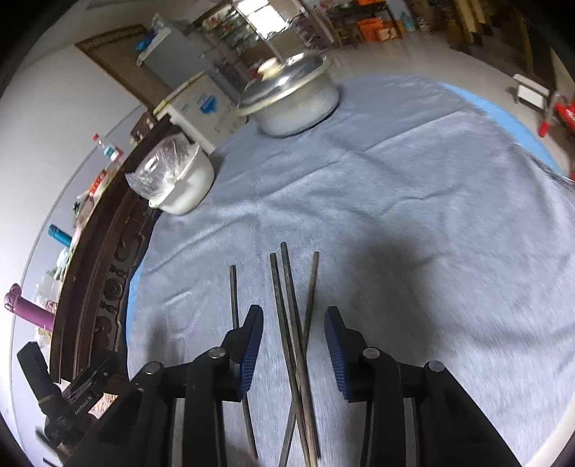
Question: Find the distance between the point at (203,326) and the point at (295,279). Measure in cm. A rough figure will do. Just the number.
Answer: 15

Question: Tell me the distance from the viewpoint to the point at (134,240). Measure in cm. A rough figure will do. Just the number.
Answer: 52

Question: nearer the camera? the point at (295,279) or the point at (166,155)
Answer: point at (295,279)

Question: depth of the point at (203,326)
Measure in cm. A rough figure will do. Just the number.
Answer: 28

